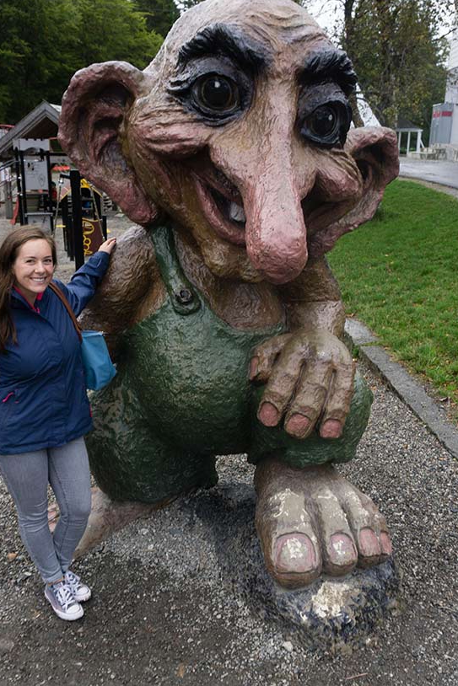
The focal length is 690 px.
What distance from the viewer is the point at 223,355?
202 centimetres

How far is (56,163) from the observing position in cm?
1392

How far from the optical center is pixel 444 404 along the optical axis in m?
4.26

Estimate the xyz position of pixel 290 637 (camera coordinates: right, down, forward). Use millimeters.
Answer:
(185, 887, 2032)

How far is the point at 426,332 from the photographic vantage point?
5571 millimetres

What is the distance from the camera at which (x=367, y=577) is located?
2.09 metres

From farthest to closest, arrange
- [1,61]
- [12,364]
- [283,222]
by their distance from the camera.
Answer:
[1,61], [12,364], [283,222]

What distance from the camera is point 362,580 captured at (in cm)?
208

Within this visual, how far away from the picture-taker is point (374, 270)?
792 centimetres

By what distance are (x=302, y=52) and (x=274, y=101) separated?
155mm

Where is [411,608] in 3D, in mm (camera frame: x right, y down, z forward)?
(597, 870, 2222)

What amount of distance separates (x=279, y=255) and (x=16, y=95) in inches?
1171

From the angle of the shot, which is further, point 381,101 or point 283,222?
point 381,101

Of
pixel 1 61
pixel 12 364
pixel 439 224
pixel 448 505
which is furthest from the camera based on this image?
pixel 1 61

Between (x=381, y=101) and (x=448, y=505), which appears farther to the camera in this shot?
(x=381, y=101)

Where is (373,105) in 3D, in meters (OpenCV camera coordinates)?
(2.33, -3.82, 11.25)

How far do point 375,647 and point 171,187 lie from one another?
4.81ft

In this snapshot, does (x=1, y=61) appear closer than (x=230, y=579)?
No

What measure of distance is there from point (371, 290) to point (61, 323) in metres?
5.57

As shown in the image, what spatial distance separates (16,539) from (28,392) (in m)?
1.07

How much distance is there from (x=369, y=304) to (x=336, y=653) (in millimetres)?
4936

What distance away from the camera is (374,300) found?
675cm

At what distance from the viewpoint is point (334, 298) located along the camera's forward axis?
2.20m
